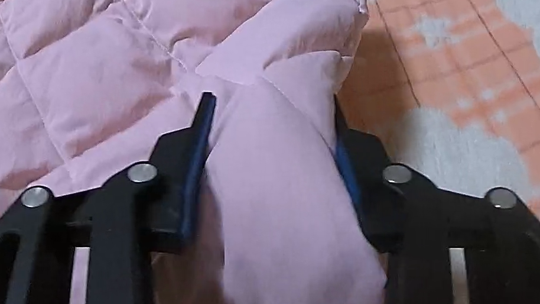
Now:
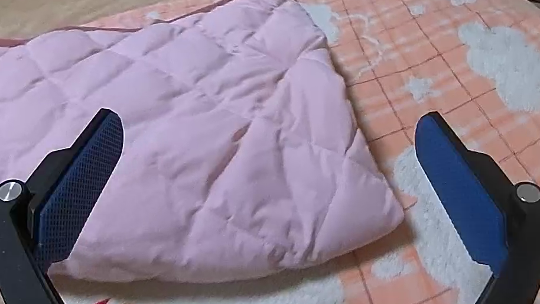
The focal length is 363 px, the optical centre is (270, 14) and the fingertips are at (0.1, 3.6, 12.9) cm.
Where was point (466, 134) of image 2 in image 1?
[492, 99]
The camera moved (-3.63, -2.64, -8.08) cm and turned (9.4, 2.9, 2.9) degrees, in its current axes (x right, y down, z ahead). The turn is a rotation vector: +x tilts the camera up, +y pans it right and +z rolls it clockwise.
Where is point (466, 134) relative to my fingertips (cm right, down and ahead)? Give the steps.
Same point in image 1: (492, 99)
Lens distortion: too large to triangulate
Depth ~ 27.7 cm
Right of the camera ~ 17.5 cm
Down from the camera ~ 10.8 cm
Offset = (right, down, depth) - fingertips = (17.5, 10.8, 27.7) - (0.1, 3.6, 12.9) = (17.4, 7.2, 14.8) cm
If I closed now, would that point be between the fingertips? no
